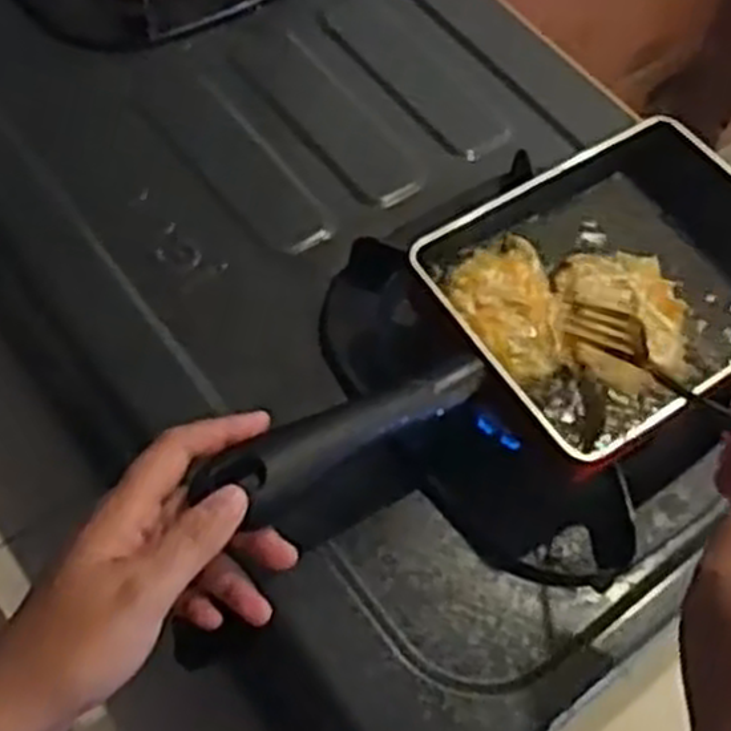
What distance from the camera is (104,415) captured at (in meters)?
0.574

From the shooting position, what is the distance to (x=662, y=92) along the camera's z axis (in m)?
1.801

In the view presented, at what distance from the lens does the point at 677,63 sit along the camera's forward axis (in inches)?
68.75

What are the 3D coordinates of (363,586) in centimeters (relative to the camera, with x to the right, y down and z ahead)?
(-0.1, 10.1, 48.9)

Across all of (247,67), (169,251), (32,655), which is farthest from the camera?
(247,67)

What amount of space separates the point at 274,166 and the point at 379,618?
0.272 m

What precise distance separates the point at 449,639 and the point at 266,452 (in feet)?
0.434

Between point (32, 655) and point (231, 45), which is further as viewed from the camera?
point (231, 45)

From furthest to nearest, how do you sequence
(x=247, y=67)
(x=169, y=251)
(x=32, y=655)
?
(x=247, y=67) → (x=169, y=251) → (x=32, y=655)

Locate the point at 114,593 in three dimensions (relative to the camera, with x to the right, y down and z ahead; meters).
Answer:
(-0.090, 0.081, 0.376)

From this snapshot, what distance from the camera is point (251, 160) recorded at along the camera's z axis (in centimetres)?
61.3

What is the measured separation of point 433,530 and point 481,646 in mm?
57

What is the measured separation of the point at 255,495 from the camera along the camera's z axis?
0.425 meters

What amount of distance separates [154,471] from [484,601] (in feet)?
0.577

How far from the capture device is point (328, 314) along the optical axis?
56.0cm

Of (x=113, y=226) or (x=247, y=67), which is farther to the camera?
(x=247, y=67)

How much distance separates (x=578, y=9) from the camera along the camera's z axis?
1.434 metres

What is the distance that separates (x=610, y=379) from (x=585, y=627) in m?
0.118

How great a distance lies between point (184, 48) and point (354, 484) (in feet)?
1.063

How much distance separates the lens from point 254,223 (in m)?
0.586

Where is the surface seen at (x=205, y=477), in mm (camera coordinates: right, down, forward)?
(-64, 44, 415)

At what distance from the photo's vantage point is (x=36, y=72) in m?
0.636
